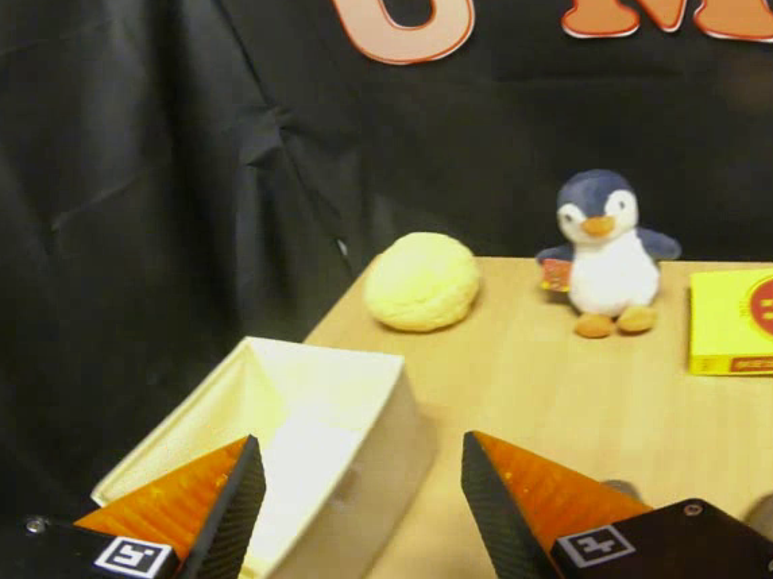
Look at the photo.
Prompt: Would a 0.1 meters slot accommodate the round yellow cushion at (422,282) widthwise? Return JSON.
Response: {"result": false}

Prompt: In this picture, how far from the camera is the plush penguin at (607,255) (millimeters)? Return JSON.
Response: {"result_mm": 489}

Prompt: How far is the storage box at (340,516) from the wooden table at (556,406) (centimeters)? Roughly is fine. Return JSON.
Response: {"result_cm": 29}

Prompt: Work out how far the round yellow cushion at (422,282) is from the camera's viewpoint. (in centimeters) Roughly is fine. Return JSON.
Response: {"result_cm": 60}

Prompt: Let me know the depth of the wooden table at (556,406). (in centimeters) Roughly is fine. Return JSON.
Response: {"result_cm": 44}

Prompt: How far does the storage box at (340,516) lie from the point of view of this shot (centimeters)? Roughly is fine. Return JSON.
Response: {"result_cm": 28}

